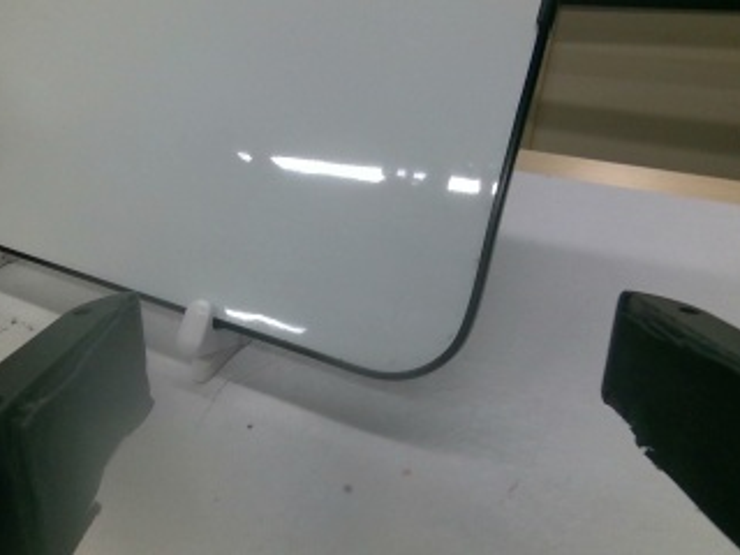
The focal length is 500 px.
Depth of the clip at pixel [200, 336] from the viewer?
It's roughly 0.199 m from the lens.
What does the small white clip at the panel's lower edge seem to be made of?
It seems to be made of plastic.
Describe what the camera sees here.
A glossy white panel with a dark rim and a rounded corner fills much of the upper left, with bright light reflected in it. A small white clip sits at its lower edge, against a pale surface with a few specks. Two dark gripper fingers reach in from the left and right sides, and a brownish area shows at the top right.
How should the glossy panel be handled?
Gently, by its edges, to avoid scratches.
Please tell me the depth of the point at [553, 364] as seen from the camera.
Somewhere near 0.228 m.
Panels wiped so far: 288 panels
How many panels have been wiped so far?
288 panels
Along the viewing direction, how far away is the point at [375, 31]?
The point at [375, 31] sits about 0.201 m away.
